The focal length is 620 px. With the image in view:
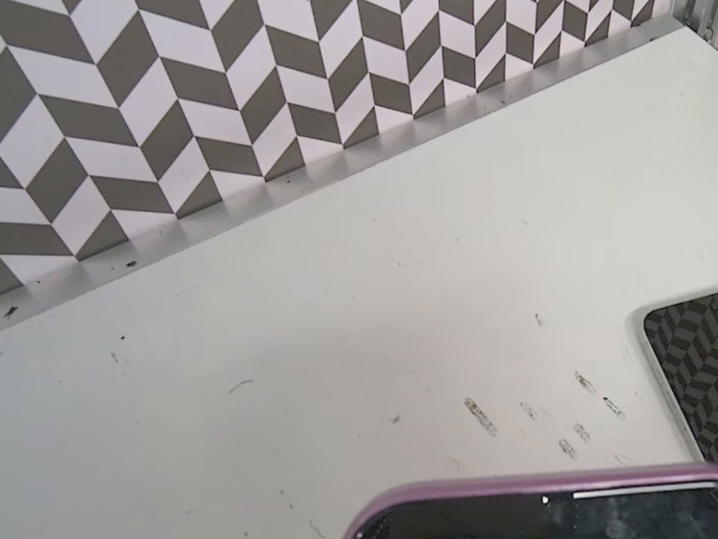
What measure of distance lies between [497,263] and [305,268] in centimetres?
10.2

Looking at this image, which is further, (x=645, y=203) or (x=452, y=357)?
(x=645, y=203)

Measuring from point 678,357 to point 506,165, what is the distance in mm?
160

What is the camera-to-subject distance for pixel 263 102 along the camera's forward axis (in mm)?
374

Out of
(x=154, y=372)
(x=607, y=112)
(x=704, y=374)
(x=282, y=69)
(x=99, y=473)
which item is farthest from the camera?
(x=607, y=112)

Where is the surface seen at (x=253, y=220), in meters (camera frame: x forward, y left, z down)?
(0.381, 0.053, -0.022)

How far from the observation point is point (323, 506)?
0.266m

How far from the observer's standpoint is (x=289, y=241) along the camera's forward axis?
0.366 metres

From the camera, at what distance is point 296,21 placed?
35.7 centimetres

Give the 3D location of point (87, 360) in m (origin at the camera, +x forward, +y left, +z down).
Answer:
(0.335, 0.120, 0.043)

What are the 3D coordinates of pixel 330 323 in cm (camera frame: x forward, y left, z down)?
(32.7, 1.1, 2.7)

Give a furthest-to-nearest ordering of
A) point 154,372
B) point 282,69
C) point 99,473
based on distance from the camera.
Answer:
point 282,69, point 154,372, point 99,473

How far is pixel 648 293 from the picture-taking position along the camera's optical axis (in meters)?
0.310

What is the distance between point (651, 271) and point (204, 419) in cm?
23.6

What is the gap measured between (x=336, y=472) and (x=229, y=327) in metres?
0.096

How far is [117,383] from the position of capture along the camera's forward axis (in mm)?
324

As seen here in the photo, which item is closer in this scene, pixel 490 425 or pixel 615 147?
pixel 490 425

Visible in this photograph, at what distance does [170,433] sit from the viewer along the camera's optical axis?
0.302 meters

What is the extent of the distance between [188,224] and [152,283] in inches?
1.59

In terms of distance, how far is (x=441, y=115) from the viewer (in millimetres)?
421

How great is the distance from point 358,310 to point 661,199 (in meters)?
0.192

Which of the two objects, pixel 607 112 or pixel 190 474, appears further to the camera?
pixel 607 112

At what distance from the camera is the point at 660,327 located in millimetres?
289
